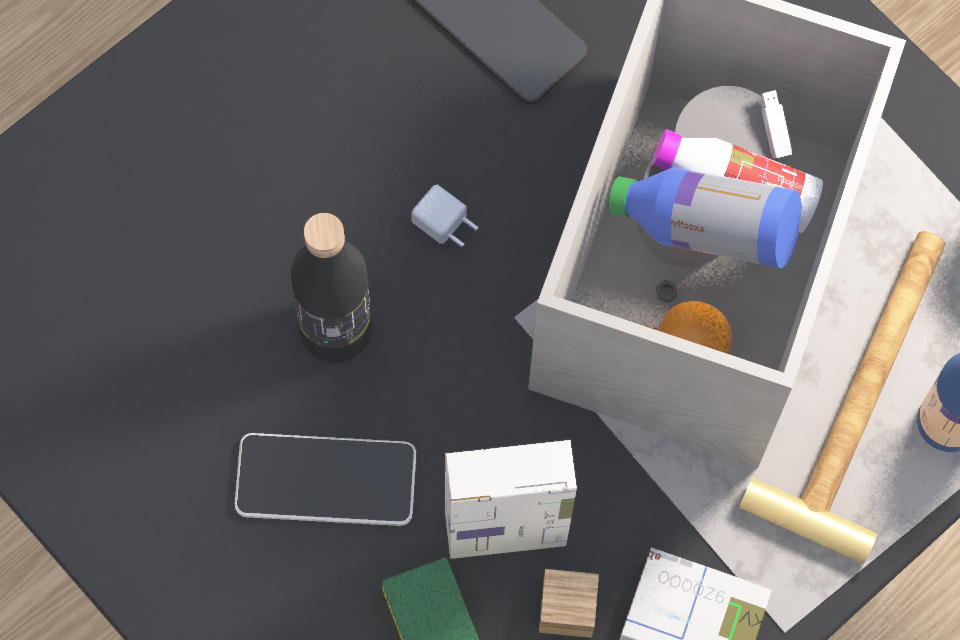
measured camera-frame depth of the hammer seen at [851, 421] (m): 2.15
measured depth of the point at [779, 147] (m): 2.11
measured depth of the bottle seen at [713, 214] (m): 2.02
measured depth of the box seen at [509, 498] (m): 1.98
